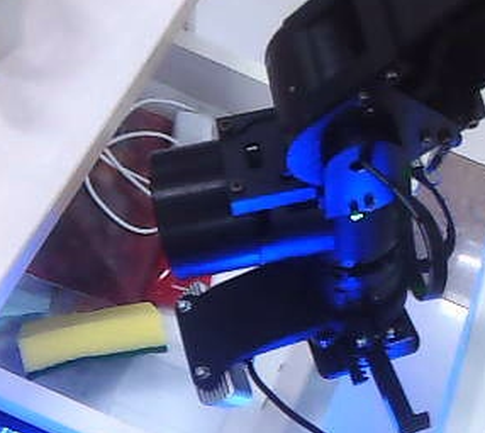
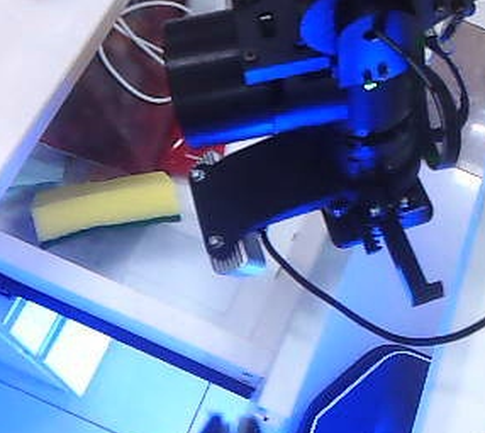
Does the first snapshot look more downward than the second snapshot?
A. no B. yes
A.
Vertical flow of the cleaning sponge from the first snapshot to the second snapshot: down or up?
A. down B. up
B.
